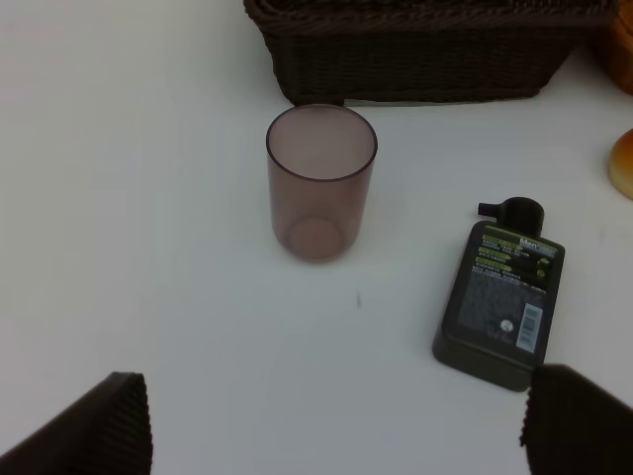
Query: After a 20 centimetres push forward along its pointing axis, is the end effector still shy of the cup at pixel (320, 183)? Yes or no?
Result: yes
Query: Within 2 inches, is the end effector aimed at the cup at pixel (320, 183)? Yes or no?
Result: yes
